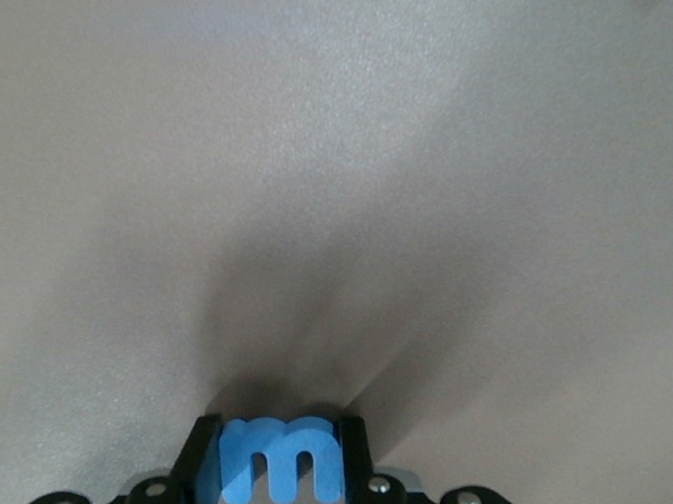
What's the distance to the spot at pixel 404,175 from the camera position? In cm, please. 14.9
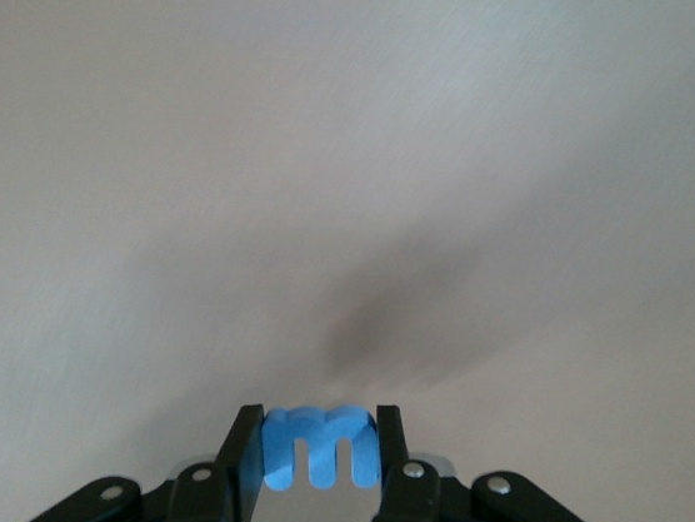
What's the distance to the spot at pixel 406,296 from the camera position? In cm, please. 19.5
